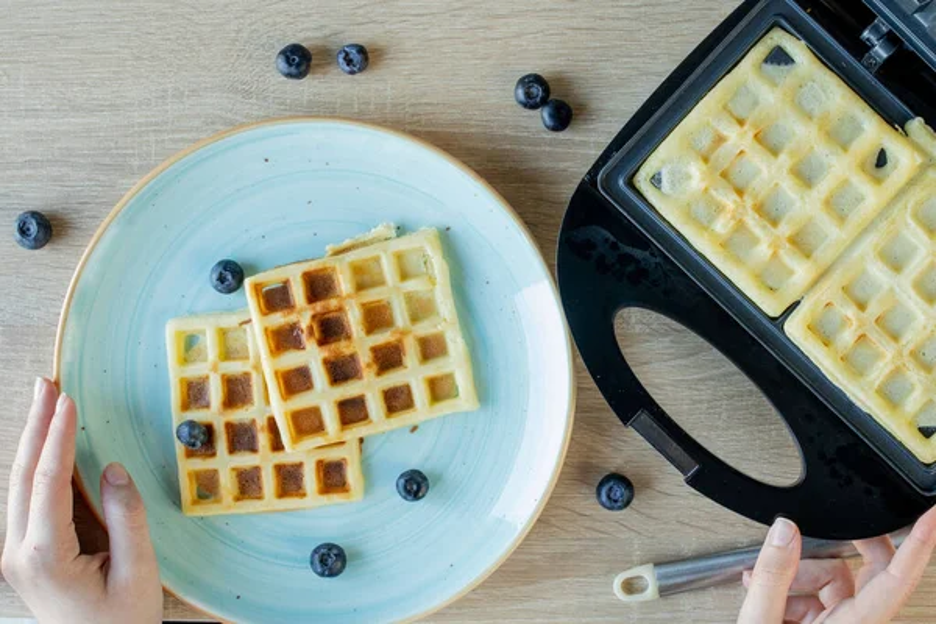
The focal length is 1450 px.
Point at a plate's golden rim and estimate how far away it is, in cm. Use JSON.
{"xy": [379, 130], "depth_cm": 74.7}
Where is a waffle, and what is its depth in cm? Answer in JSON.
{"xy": [777, 172], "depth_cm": 68.3}
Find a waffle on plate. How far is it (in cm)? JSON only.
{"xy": [361, 339], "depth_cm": 75.6}
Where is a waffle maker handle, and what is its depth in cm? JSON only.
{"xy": [666, 290], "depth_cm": 70.9}
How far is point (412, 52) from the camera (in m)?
0.777
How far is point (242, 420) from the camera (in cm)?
77.1
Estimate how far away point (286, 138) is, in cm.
76.0
